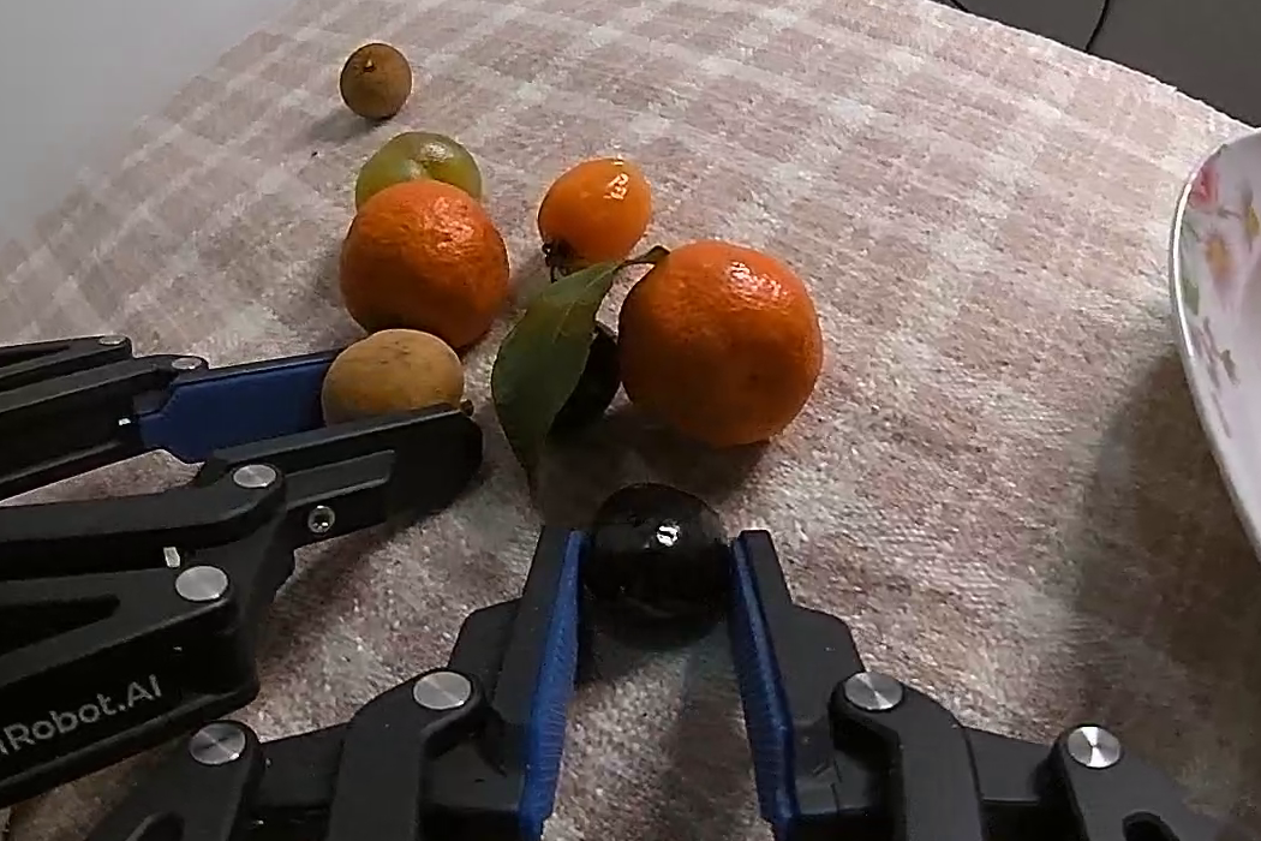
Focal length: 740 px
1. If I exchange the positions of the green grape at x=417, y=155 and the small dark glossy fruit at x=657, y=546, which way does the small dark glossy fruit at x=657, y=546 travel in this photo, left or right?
left
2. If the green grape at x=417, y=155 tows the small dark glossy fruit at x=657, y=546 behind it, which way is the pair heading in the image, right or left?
left
